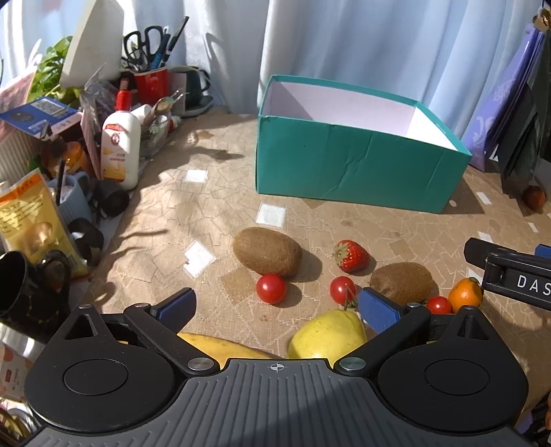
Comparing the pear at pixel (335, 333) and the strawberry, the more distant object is the strawberry.
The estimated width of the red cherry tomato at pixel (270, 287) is 2.6 cm.
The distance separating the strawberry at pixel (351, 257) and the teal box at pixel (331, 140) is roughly 13.1 cm.
